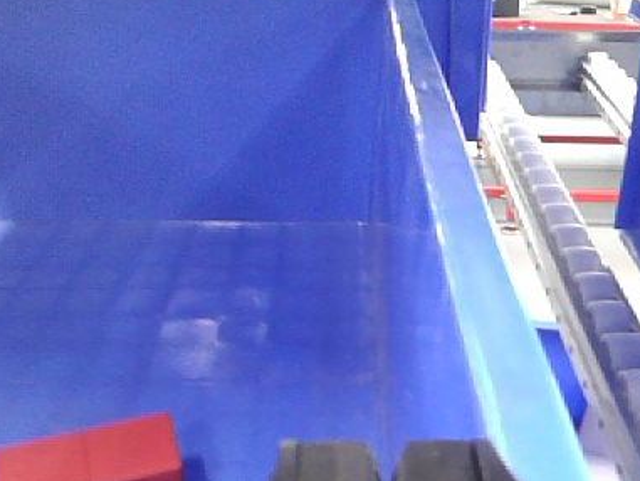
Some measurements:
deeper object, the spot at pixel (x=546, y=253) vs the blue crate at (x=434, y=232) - the spot at pixel (x=546, y=253)
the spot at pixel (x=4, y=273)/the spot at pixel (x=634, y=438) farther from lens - the spot at pixel (x=4, y=273)
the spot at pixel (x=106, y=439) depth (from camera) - 34.8 cm
